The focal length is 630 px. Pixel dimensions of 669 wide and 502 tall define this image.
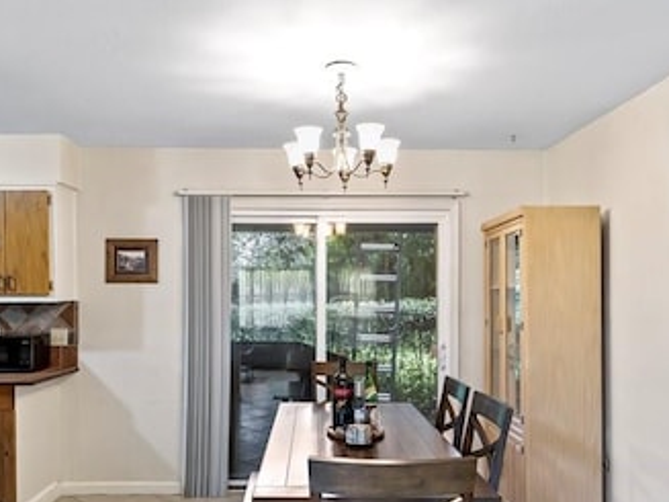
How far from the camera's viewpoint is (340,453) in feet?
8.24

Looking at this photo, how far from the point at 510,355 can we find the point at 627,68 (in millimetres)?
1799

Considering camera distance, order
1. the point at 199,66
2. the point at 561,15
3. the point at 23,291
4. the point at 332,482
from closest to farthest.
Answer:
the point at 332,482 → the point at 561,15 → the point at 199,66 → the point at 23,291

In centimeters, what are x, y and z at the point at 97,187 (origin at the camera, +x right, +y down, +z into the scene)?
(-169, -44, 445)

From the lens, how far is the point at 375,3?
7.50ft

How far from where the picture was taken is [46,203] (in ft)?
13.4

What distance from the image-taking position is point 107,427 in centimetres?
435

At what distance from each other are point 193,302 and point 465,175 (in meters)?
2.15

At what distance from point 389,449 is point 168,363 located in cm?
233

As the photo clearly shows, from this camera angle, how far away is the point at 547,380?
3560 mm

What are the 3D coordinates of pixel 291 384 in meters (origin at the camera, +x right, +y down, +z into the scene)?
(-0.32, 0.99, 4.61)

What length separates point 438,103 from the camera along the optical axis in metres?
3.47

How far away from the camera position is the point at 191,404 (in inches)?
170

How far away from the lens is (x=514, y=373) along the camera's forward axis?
3.87 m

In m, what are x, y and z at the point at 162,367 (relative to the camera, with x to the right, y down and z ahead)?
(-1.23, 0.83, 4.39)

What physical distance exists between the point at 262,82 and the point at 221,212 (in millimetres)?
1494

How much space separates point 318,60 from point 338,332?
7.55 feet

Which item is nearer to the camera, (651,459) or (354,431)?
(354,431)

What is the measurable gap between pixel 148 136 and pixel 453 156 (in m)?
2.14

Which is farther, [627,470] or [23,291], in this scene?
[23,291]

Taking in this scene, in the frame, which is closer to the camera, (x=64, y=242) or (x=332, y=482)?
(x=332, y=482)

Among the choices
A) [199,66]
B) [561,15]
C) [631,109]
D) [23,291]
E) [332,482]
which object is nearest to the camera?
[332,482]

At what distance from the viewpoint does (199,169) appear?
4483mm
